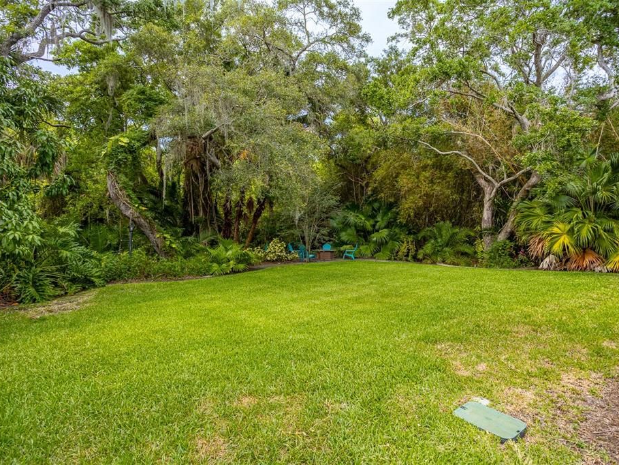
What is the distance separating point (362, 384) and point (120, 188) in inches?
325

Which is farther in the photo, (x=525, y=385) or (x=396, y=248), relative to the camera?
(x=396, y=248)

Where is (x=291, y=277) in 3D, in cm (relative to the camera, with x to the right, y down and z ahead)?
(-39, 99, 732)

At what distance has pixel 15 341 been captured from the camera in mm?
3721

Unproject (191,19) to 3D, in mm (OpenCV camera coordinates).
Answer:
(-3384, -6100, 9671)

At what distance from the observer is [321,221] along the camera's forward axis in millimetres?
11868

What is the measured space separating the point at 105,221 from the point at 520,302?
37.8ft

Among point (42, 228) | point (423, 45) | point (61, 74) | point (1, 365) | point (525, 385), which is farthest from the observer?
point (61, 74)

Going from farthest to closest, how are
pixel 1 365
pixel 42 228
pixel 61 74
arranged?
pixel 61 74, pixel 42 228, pixel 1 365

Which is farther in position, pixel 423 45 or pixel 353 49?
pixel 353 49

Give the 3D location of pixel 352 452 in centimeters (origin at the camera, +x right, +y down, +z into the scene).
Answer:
(22, 113, 171)

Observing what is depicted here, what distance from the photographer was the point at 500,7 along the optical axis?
7.64 m

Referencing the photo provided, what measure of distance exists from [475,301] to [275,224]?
856cm

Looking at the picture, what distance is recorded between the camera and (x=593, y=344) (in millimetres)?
2938

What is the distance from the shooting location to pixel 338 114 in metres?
10.8

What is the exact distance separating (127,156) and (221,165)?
7.30 ft

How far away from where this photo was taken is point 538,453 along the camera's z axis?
5.41ft

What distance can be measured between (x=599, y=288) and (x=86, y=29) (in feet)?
37.7

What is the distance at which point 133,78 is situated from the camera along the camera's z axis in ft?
32.8

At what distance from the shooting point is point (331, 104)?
414 inches

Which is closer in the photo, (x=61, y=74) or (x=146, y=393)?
(x=146, y=393)

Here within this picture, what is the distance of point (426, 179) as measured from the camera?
10051 mm

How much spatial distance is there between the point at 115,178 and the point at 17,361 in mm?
6084
